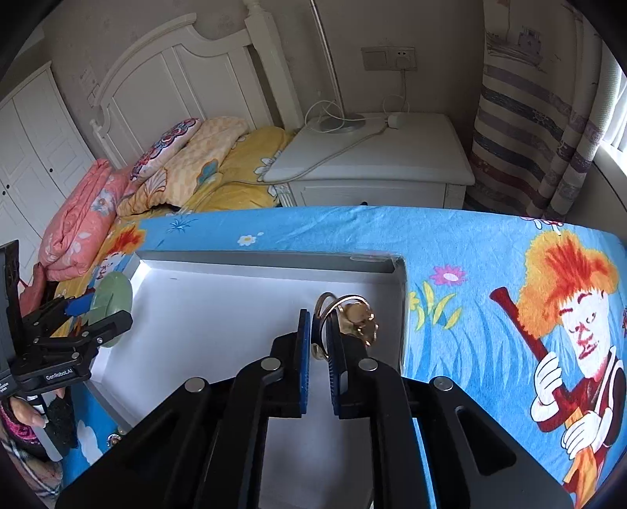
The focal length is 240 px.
**Question:** What's the camera's distance to the spot at <255, 79>? I need it in centimeters. Reply in plain English.
**Answer:** The range from the camera to the spot at <255, 79> is 68.9 cm.

**Question:** What's the camera's distance to the spot at <279, 350>? I need it in centimeters. Reply in plain English.
**Answer:** The range from the camera to the spot at <279, 350> is 8.6 cm.

**Question:** What's the camera's distance to the spot at <469, 407>? I need it in centimeters. Reply in plain English.
**Answer:** The range from the camera to the spot at <469, 407> is 5.0 cm.

**Question:** What's the camera's distance to the spot at <145, 198>? I need it in centimeters. Reply in plain English.
**Answer:** The range from the camera to the spot at <145, 198> is 71.2 cm.

**Question:** What's the camera's distance to the spot at <235, 116>? I need it in centimeters. Reply in plain English.
**Answer:** The range from the camera to the spot at <235, 116> is 84.0 cm.

**Question:** What's the camera's distance to the spot at <423, 328>? I need it in centimeters. Reply in plain English.
**Answer:** The range from the camera to the spot at <423, 328> is 14.4 cm.

**Question:** From this vantage point, how far off is the spot at <352, 391>? I need it in centimeters. Reply in plain English.
**Answer:** The distance between the camera and the spot at <352, 391> comes out to 6.7 cm.

**Question:** Distance of the spot at <255, 79> relative to the spot at <352, 391>? I need it in centimeters. Reply in plain English.
**Answer:** The 3D distance between the spot at <352, 391> and the spot at <255, 79> comes to 96.8 cm.

